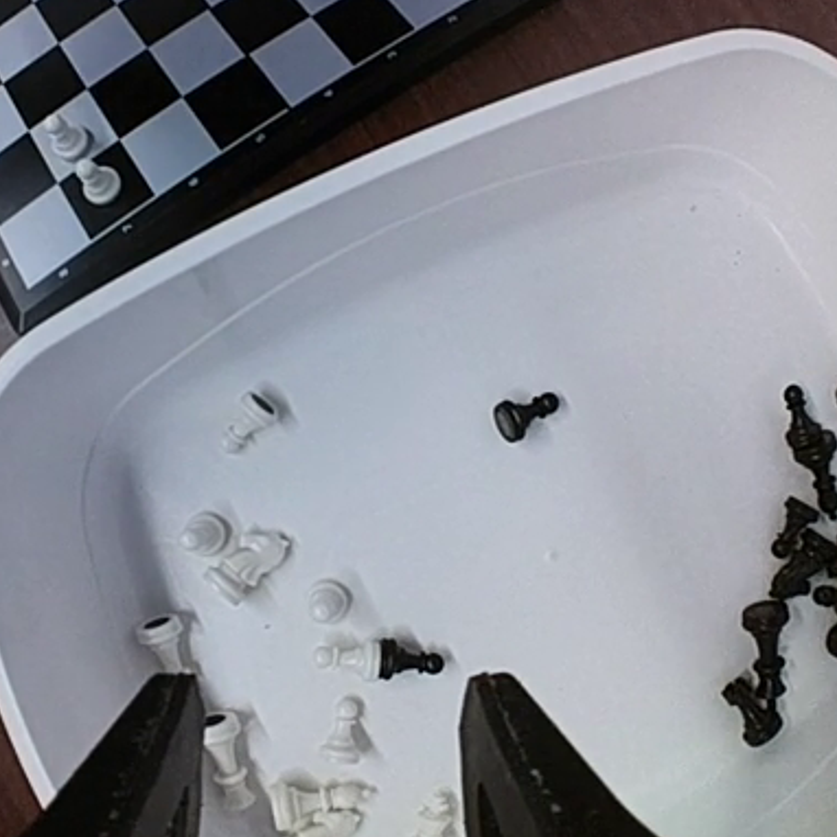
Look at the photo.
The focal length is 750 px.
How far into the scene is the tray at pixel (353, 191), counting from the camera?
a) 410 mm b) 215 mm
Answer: b)
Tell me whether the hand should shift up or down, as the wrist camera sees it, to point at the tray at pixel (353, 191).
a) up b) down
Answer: a)
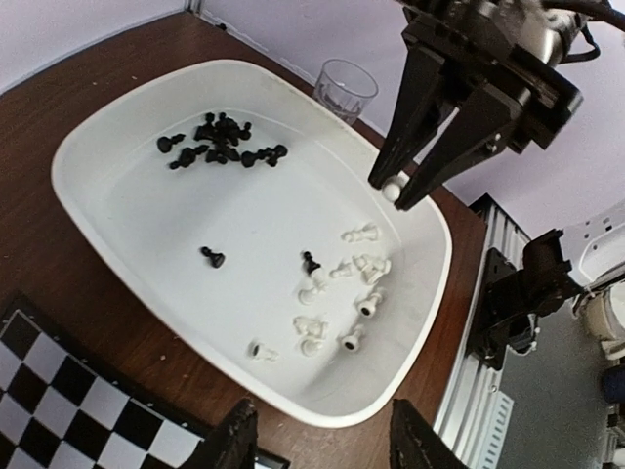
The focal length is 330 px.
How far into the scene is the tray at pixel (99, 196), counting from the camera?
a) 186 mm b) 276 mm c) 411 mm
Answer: b)
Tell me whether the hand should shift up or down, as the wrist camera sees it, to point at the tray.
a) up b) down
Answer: a)
